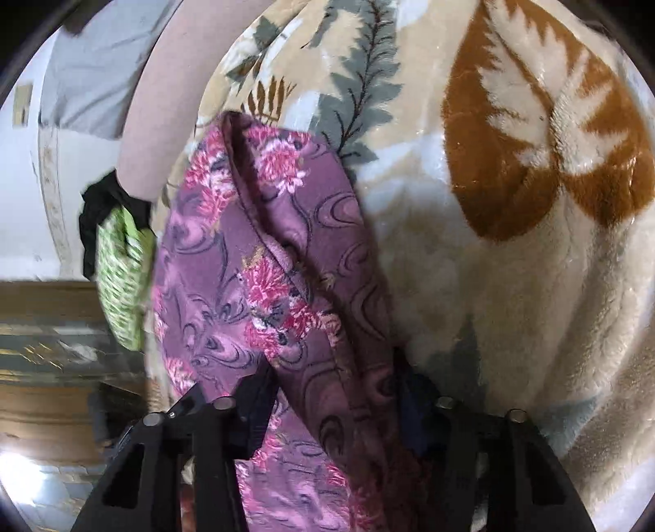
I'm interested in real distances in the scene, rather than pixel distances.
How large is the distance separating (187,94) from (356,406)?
466mm

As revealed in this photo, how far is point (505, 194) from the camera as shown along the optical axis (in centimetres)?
6.1

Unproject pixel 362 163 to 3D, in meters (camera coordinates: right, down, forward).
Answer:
(0.016, -0.056, 0.103)

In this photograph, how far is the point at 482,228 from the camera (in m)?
0.07

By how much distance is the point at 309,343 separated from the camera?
10.3 cm

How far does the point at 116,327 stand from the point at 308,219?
2.699 ft

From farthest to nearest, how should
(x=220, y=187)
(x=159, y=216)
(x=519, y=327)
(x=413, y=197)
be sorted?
(x=159, y=216) → (x=220, y=187) → (x=413, y=197) → (x=519, y=327)

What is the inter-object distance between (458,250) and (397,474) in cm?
9.8

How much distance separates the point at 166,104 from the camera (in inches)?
10.95

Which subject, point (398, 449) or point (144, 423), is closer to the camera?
point (144, 423)

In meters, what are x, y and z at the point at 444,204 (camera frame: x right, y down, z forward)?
(0.040, -0.029, 0.077)

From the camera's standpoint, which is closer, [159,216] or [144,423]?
[144,423]

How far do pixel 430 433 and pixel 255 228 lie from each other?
113 millimetres

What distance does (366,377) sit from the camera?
0.336ft

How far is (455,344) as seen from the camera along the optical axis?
0.250 ft

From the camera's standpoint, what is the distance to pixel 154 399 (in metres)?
0.55

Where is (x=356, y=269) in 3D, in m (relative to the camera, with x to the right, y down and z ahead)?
(0.013, -0.009, 0.112)

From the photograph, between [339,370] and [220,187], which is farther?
[220,187]

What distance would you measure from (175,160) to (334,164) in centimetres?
43.3

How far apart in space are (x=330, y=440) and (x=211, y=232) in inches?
4.84

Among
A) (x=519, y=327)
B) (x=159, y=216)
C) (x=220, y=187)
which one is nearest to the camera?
(x=519, y=327)

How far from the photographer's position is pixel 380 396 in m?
0.10

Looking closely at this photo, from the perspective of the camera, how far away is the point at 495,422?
63 mm
